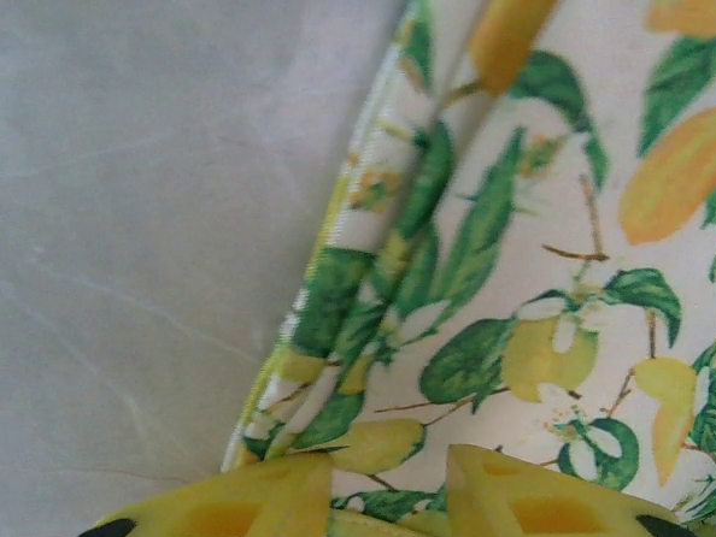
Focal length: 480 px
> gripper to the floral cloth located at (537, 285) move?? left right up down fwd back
2.6 centimeters to the right / 3.8 centimeters up / 0.3 centimeters forward
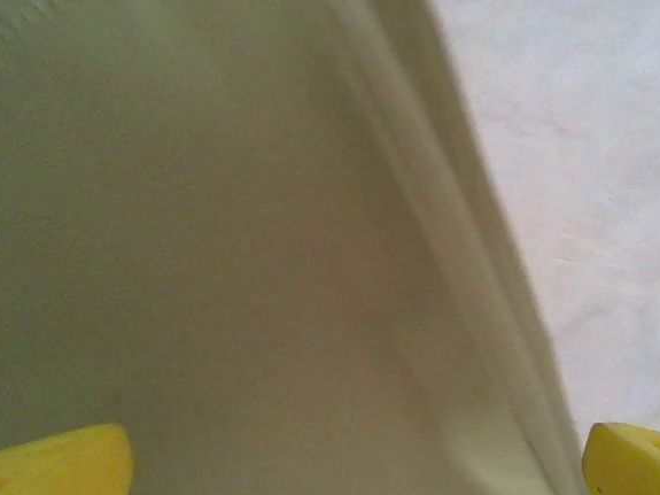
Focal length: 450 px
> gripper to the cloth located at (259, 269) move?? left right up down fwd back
2.8 centimeters to the left / 1.8 centimeters up / 4.9 centimeters forward
